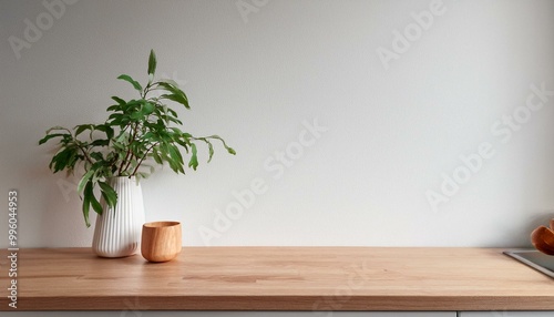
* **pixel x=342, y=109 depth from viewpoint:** 4.4 feet
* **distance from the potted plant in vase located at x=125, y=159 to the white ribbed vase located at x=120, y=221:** 0.5 feet
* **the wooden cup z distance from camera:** 3.8 feet
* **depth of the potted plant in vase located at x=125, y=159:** 4.0 feet
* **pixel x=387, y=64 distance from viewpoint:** 4.4 feet
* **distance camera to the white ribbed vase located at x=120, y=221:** 4.0 feet
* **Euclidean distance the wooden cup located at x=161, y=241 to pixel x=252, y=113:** 1.4 feet
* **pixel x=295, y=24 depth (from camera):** 4.4 feet
